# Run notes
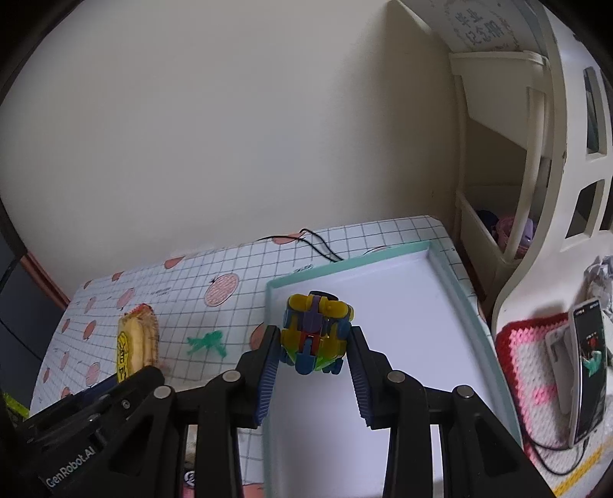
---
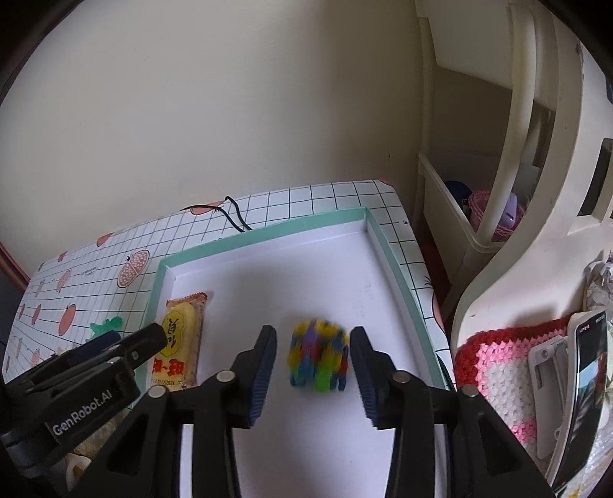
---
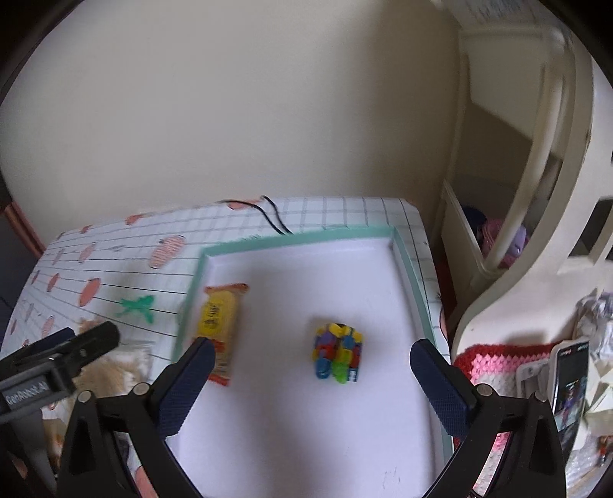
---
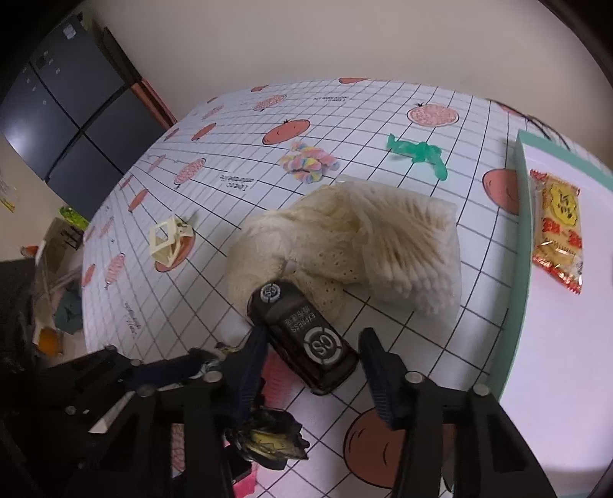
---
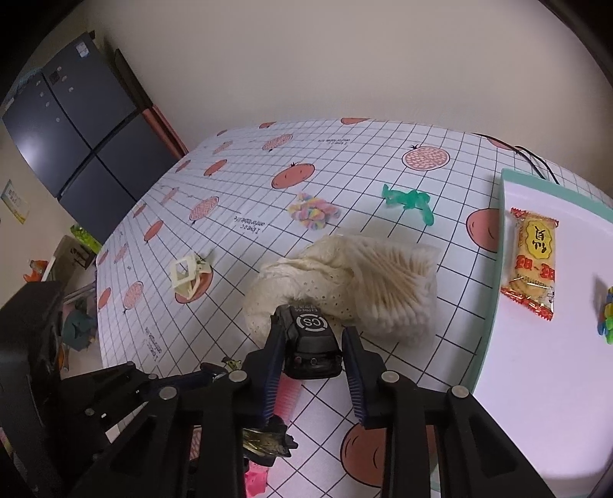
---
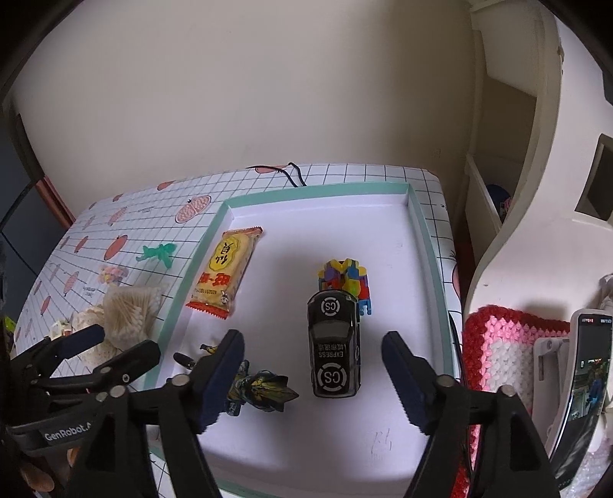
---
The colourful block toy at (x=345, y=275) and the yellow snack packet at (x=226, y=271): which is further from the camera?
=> the yellow snack packet
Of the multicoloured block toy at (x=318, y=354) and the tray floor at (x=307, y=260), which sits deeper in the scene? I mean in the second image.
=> the tray floor
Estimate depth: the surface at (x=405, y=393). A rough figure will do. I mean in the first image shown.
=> 7 cm
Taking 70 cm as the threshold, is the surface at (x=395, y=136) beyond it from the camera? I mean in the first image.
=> no
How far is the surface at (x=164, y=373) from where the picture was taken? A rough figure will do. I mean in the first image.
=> 28 cm
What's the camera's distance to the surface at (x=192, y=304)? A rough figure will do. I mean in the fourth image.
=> 20 cm
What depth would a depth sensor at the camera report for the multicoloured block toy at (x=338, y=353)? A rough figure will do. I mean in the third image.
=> 16 cm
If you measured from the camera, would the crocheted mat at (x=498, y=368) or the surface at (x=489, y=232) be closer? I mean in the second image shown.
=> the crocheted mat at (x=498, y=368)
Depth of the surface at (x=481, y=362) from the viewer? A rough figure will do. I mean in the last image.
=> 15 cm
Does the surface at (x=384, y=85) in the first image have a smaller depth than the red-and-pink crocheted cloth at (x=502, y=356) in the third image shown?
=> no
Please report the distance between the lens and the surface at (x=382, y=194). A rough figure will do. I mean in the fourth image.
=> 14 cm
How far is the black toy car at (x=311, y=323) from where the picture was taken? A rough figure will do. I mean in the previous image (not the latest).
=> 13 cm
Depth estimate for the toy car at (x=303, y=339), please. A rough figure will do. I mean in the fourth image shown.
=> 11 cm
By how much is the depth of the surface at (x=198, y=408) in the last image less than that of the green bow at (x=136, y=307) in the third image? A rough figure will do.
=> 18 cm
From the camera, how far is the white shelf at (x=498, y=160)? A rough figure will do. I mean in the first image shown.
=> 32 cm
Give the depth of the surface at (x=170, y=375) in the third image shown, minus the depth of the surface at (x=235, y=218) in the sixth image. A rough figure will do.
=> -23 cm
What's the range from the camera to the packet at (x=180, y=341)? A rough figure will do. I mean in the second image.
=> 16 cm
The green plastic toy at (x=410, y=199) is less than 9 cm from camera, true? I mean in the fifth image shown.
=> no
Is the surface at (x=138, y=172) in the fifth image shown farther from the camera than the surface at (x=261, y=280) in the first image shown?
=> yes
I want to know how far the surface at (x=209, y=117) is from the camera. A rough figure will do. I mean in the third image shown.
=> 32 cm
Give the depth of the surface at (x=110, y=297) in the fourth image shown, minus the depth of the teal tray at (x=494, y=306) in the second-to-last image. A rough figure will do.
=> 15 cm
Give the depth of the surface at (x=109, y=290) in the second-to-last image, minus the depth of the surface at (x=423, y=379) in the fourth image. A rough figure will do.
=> 34 cm
